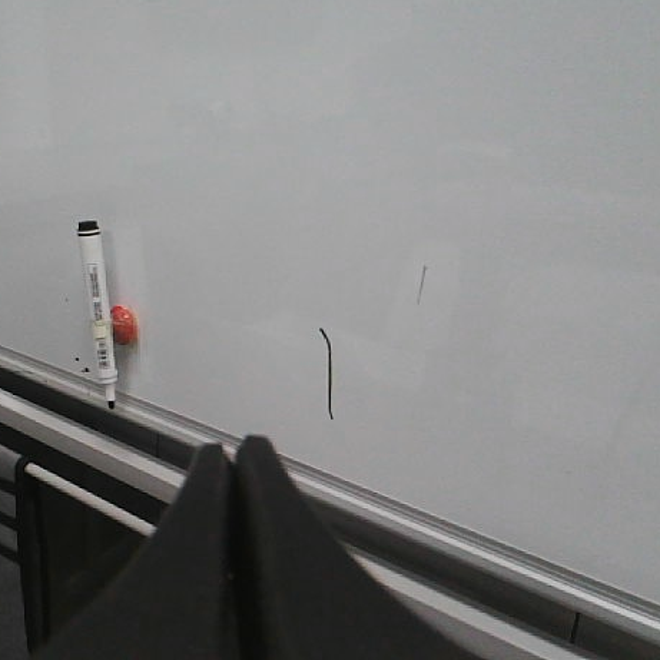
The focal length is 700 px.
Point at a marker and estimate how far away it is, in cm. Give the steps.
Location: (89, 231)
Edges: (87, 220), (114, 407)
Span in the image = √((114 − 87)² + (407 − 220)²) = 189 px
Real span ≈ 13.6 cm
Depth = focal length × real span ÷ span in the image = 700 × 13.6 ÷ 189 = 50.4 cm
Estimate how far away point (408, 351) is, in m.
0.373
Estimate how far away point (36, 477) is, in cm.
61.6
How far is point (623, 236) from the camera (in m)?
0.301
